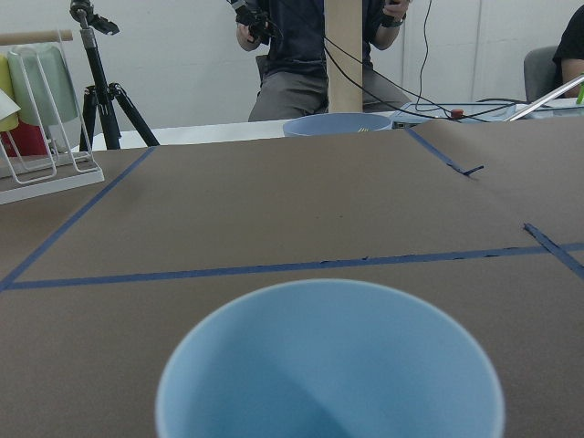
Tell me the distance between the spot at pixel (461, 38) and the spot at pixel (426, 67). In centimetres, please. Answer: 23.5
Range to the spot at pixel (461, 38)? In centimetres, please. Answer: 237.3
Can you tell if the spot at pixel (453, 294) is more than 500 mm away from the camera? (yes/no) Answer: No
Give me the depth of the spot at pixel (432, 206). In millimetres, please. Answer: 392
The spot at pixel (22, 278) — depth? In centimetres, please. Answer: 32.4
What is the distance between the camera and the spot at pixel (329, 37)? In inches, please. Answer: 45.6
